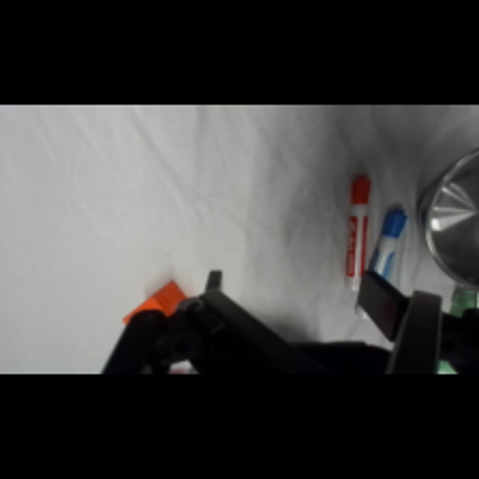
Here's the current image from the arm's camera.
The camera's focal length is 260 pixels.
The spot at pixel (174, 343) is 21.9 cm above the table.
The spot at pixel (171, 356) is 22.0 cm above the table.
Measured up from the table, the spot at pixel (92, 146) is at 0.0 cm.
